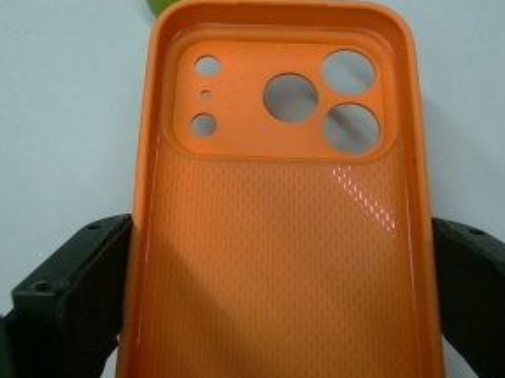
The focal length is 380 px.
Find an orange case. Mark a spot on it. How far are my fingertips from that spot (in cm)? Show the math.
Where the fingertips would meet: pixel (270, 237), depth ≈ 11.2 cm
Orange case: pixel (283, 310), depth ≈ 8.7 cm
Ahead = object depth - fingertip depth = 8.7 - 11.2 = -2.5 cm
Right of the fingertips ≈ 0.1 cm
Down from the fingertips ≈ 1.5 cm
Distance = sqrt(ahead^2 + right^2 + down^2) = sqrt((-2.5)^2 + 0.1^2 + 1.5^2) = 2.9 cm
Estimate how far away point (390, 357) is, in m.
0.084
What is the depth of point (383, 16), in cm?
9.6
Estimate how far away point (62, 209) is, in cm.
13.3
